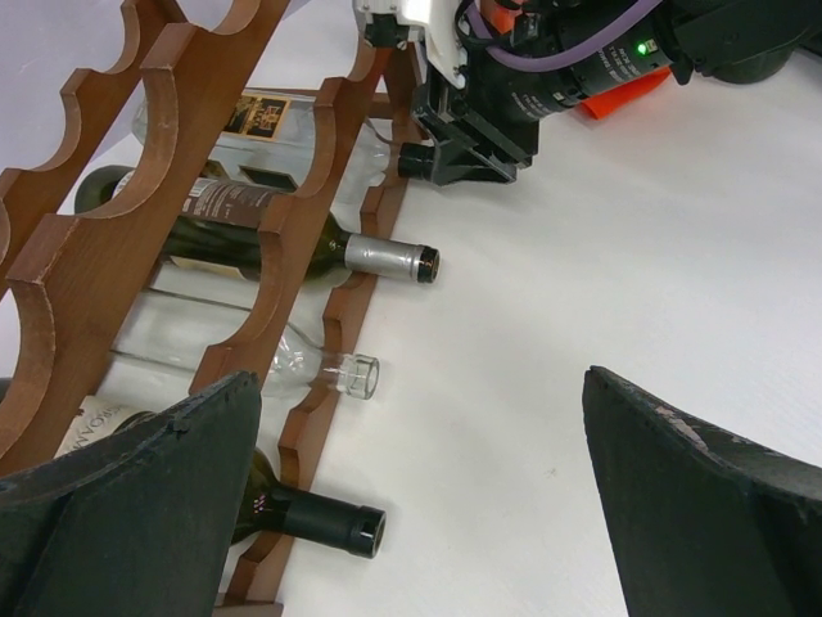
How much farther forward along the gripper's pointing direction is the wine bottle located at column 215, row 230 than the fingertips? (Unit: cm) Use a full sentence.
Moving straight along its axis, the tool tip reaches the level of the wine bottle located at column 215, row 230 after 23.0 cm.

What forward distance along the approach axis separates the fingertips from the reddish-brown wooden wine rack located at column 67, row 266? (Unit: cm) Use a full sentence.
The approach-axis offset between the TCP and the reddish-brown wooden wine rack is 4.7 cm.

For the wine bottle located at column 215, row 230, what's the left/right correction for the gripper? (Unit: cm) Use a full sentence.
The arm's lateral step to align the jaws with the wine bottle located at column 215, row 230 is 15.5 cm to the left.

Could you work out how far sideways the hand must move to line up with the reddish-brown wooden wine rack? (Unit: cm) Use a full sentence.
With respect to the gripper tips, the lateral displacement of the reddish-brown wooden wine rack is 11.7 cm to the left.

